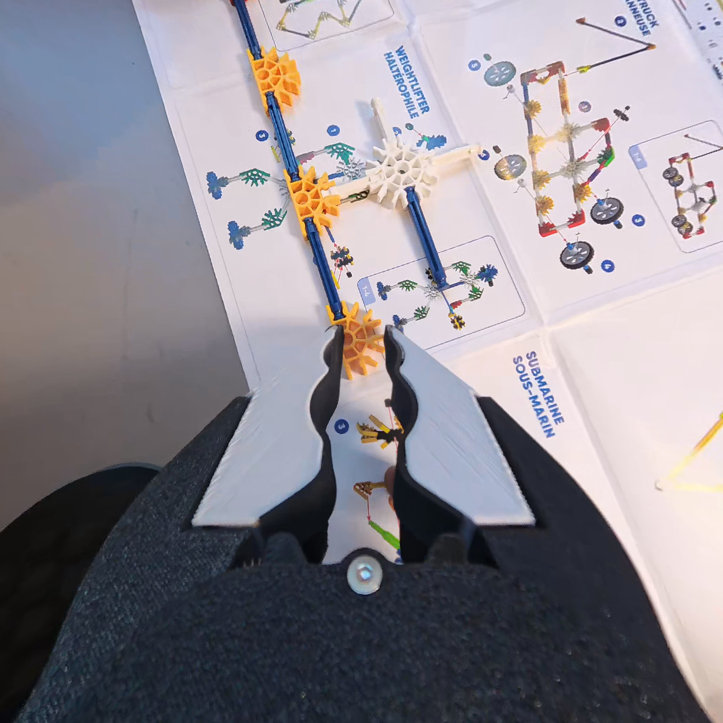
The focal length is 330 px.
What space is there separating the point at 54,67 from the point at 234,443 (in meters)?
0.253

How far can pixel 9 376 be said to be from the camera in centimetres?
16.1

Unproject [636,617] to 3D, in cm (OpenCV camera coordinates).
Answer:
(4.3, 3.9, 4.9)

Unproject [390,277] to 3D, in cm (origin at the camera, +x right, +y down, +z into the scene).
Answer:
(1.5, -4.3, 16.6)

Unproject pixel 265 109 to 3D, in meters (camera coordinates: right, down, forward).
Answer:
(-0.052, -0.137, 0.180)

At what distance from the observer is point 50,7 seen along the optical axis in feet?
0.630

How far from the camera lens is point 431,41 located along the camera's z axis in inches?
7.31

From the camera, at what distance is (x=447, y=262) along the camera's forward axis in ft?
0.545

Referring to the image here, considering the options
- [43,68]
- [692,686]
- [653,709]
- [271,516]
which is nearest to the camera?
[653,709]

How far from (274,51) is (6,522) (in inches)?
10.51

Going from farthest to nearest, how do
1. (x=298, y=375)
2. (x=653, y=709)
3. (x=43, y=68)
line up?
1. (x=43, y=68)
2. (x=298, y=375)
3. (x=653, y=709)

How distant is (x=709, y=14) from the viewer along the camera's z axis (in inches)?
7.23

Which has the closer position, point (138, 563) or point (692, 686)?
point (138, 563)

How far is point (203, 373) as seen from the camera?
160 millimetres

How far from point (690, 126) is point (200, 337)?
0.284 meters

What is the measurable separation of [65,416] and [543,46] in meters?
0.319

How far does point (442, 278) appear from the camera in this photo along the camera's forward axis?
0.161 metres

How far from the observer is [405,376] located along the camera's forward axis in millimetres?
103

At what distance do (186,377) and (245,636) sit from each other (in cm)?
13.7

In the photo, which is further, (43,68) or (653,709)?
(43,68)

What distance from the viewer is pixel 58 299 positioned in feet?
0.546

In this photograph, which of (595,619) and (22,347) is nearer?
(595,619)

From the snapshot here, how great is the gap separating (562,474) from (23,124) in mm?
295
